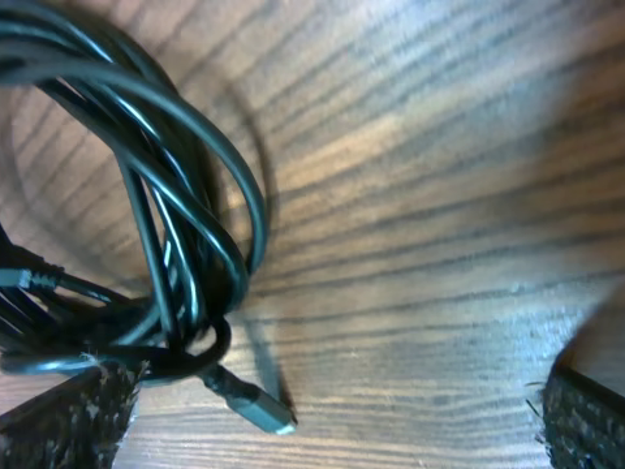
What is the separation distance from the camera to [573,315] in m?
0.084

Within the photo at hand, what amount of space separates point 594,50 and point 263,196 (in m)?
0.076

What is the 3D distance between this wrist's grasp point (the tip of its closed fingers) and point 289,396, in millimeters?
54

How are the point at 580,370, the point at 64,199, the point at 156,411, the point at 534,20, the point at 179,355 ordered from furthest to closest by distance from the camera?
the point at 156,411, the point at 64,199, the point at 179,355, the point at 580,370, the point at 534,20

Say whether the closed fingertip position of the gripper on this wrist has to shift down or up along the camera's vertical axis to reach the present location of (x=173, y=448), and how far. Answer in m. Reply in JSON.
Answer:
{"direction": "down", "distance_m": 0.067}

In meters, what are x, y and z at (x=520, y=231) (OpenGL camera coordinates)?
(0.042, 0.001, -0.082)

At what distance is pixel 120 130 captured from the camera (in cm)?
9.9

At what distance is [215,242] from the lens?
0.098m

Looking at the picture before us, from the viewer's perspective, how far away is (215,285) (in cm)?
11.4

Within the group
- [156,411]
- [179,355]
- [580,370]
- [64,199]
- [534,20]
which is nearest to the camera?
[534,20]

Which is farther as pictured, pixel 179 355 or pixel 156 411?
pixel 156 411

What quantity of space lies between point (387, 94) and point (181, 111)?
42mm

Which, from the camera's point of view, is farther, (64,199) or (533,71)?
(64,199)

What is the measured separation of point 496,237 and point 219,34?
2.94 inches

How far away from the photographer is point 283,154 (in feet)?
0.331

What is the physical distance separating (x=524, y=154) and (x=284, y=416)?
11.0 centimetres

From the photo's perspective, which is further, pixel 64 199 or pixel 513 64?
pixel 64 199

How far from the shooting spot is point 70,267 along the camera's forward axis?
0.564 ft

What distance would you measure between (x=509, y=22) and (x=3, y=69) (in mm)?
117

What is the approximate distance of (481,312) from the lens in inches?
3.69

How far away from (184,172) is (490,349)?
3.30 inches

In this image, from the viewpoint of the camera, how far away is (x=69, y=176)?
0.476 ft

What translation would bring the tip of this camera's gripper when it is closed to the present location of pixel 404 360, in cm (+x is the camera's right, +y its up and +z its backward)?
(1.8, 0.1, -1.7)

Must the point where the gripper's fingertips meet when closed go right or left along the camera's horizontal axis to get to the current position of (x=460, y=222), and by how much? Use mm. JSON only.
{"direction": "right", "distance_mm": 24}

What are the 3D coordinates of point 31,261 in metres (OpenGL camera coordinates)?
(-0.092, -0.009, -0.146)

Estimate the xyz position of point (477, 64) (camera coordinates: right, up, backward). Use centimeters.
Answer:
(2.9, 3.0, -7.3)

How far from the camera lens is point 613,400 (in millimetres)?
71
